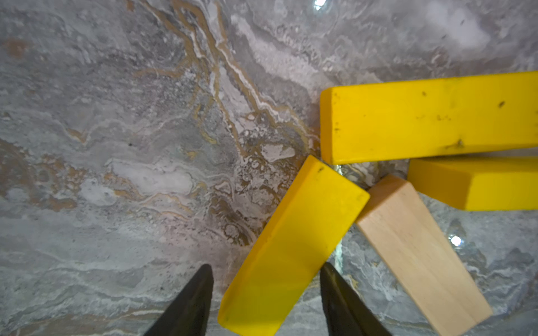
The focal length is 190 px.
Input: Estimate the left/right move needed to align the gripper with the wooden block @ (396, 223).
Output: right by 0.059 meters
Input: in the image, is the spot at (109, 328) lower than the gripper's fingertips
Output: yes
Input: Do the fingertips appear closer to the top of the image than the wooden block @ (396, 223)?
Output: no
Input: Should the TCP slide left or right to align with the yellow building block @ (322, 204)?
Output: right
